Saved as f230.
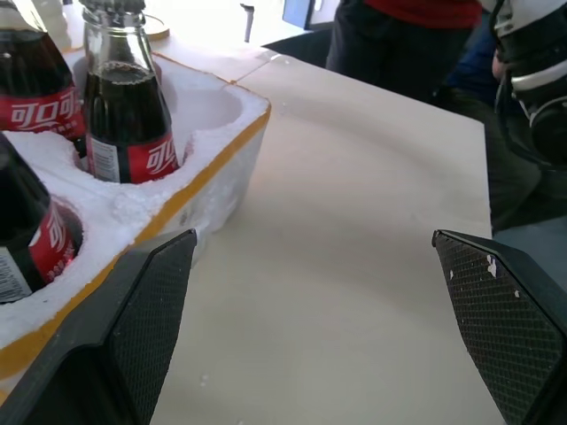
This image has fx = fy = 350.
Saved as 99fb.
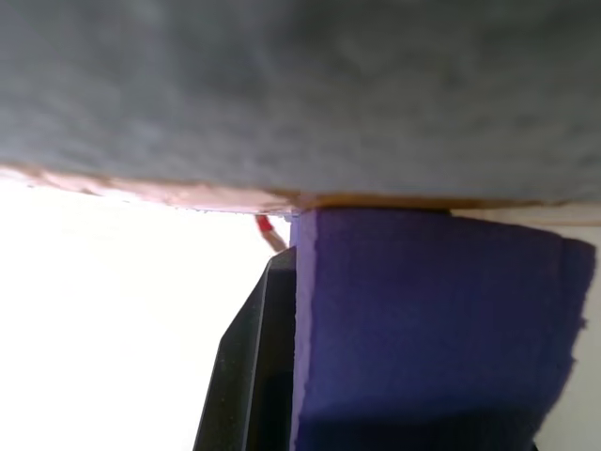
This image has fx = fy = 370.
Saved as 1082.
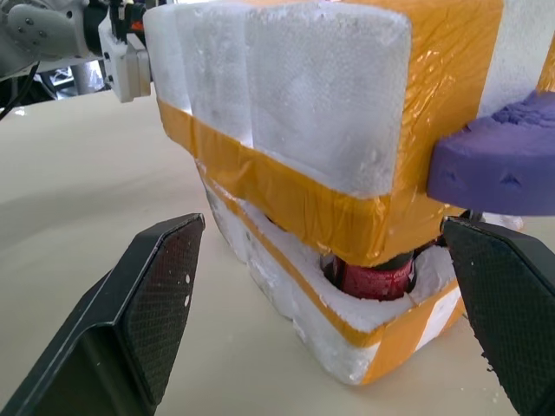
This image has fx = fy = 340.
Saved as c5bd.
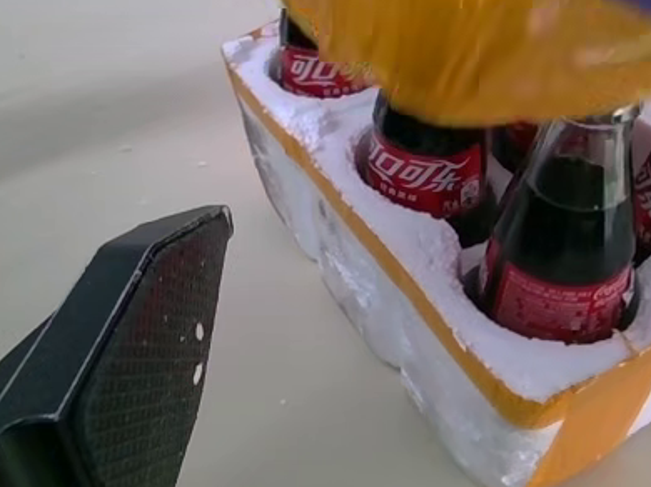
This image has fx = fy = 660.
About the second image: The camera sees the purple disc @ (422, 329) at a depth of 58 mm.
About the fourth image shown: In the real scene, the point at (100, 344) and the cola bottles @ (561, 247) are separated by 163 mm, point to point.
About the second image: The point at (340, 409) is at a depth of 57 mm.
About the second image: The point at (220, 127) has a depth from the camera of 48 mm.
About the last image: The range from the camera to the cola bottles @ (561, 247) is 199 mm.
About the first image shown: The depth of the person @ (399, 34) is 836 mm.
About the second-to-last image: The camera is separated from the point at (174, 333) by 79 mm.
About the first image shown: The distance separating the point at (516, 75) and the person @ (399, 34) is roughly 623 mm.
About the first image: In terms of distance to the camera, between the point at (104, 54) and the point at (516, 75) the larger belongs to the point at (516, 75).
